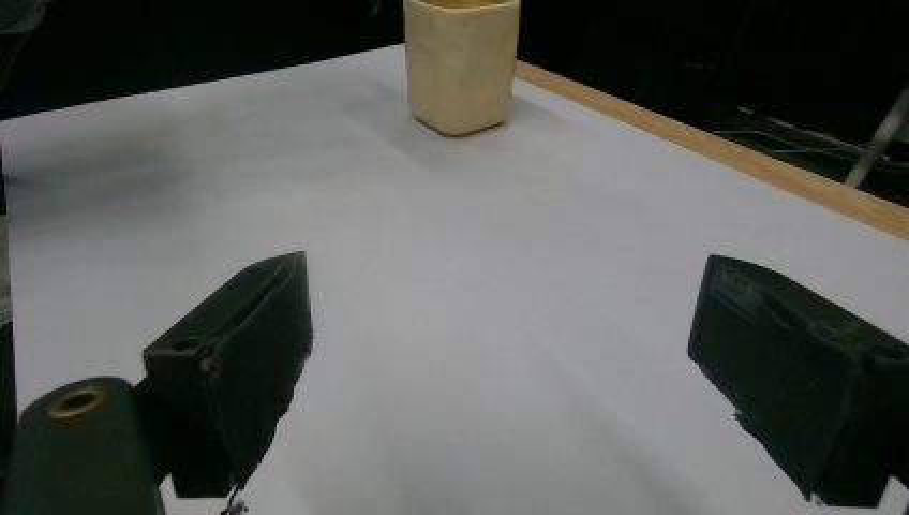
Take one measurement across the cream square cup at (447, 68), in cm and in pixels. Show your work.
Real size ~ 9.5 cm
Endpoints: (408, 68), (513, 68)
Size in pixels = 513 - 408 = 105 px
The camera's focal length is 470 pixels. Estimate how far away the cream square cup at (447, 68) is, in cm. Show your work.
Distance = focal length * real size / size in pixels = 470 * 9.5 / 105 = 42.5 cm
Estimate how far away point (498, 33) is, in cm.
39.0
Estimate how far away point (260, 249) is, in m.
0.31
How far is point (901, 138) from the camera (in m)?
1.28
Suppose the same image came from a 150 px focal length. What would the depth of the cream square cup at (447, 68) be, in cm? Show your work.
Distance = focal length * real size / size in pixels = 150 * 9.5 / 105 = 13.6 cm
